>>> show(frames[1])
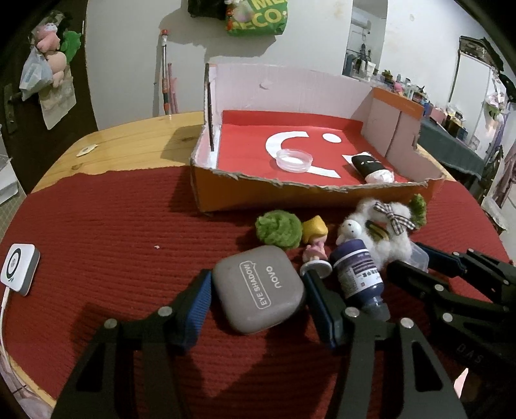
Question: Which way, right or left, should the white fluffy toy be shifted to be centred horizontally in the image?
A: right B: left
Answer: B

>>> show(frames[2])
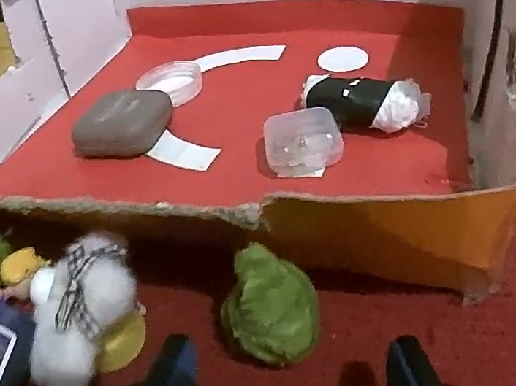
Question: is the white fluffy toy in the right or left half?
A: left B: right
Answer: A

